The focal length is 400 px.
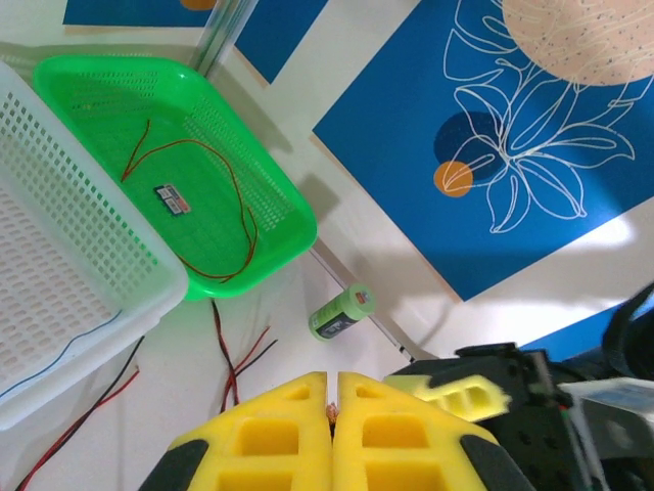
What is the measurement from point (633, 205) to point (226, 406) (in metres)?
0.610

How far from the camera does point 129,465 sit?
39.8cm

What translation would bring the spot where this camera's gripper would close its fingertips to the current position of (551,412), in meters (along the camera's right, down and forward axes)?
(0.107, 0.047, 0.100)

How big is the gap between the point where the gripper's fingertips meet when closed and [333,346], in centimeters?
57.2

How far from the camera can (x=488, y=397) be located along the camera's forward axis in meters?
0.187

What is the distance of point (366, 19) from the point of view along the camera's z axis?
607 mm

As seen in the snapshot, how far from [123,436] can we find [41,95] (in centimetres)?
38.5

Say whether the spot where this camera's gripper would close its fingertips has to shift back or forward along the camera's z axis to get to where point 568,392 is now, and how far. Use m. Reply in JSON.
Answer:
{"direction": "forward", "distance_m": 0.113}

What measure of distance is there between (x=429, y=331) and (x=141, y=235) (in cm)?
57.2

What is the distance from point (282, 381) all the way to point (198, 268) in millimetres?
197

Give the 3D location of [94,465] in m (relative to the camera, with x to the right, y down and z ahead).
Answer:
(-0.223, 0.212, 0.381)

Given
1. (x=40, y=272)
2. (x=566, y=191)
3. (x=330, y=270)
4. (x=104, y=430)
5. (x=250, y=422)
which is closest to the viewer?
(x=250, y=422)

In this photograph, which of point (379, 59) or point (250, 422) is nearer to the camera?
point (250, 422)

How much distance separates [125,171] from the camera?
573 mm

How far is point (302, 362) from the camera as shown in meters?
0.596

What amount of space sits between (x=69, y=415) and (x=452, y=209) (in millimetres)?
586

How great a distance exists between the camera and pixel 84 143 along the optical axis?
45.2 cm

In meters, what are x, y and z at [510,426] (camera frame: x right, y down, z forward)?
(0.095, 0.094, 0.207)

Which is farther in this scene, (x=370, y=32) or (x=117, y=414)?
(x=370, y=32)

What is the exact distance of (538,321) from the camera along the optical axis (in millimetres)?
689

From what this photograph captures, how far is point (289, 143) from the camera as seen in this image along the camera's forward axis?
75.6cm

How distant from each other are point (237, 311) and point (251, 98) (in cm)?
40.9

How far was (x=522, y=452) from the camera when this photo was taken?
201 millimetres

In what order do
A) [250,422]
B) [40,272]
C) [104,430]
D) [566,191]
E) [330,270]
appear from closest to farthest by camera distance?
[250,422] → [104,430] → [40,272] → [566,191] → [330,270]

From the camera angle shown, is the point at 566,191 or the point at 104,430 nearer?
the point at 104,430

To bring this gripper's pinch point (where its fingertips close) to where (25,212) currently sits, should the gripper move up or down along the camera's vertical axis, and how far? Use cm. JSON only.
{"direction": "up", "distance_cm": 7.3}

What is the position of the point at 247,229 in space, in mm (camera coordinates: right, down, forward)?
(-131, -25, 663)
